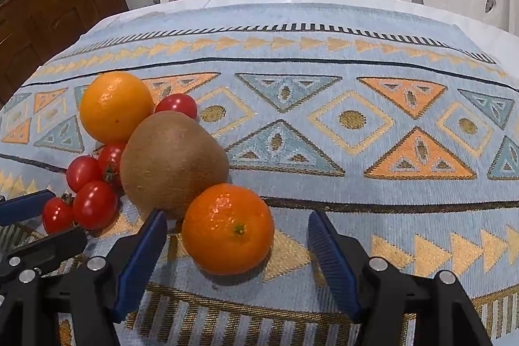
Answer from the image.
1. Test: the tangerine at (228,227) width greater than 8 cm?
no
2. How much distance lies between the desk at (381,132) and the kiwi at (174,161), point to point?
That's roughly 13.2 cm.
3. How far does the camera sit from the desk at (381,132)?
I'd estimate 15.3 cm.
